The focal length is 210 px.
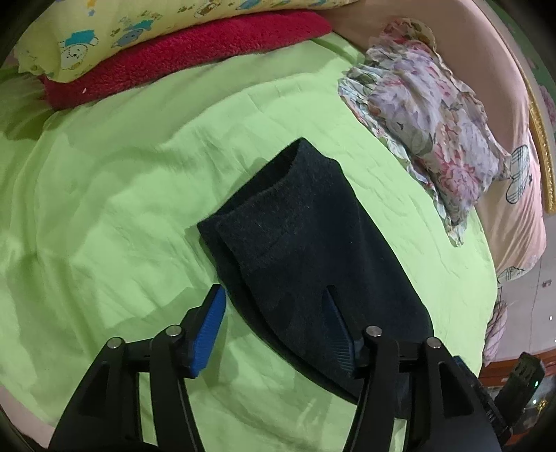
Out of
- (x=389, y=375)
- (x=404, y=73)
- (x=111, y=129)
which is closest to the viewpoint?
(x=389, y=375)

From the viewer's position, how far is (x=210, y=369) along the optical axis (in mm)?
127

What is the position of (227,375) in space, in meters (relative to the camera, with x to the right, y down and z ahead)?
(-0.035, 0.105, 0.131)

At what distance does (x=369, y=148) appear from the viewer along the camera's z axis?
28.1 cm

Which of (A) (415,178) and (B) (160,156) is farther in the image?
(A) (415,178)

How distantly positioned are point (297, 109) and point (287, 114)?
2.1 cm

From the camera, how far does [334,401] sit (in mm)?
164

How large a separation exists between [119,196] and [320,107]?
25.7cm

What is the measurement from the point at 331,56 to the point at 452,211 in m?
0.431

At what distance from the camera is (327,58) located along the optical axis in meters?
0.288

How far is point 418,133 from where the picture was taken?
0.958 ft

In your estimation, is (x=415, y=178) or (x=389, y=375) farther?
(x=415, y=178)

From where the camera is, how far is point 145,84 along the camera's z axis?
0.139 meters

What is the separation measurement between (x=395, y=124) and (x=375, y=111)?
44mm

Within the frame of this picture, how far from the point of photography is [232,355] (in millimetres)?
137

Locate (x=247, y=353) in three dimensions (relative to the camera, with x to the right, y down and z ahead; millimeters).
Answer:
(-19, 90, 142)

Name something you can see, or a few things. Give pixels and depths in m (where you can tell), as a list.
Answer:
- red blanket [195,52]
- floral pillow [427,132]: 0.283 m
- pink headboard [487,70]
- yellow cartoon pillow [104,31]
- green bed sheet [121,173]: 0.125 m

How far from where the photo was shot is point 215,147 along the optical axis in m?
0.161
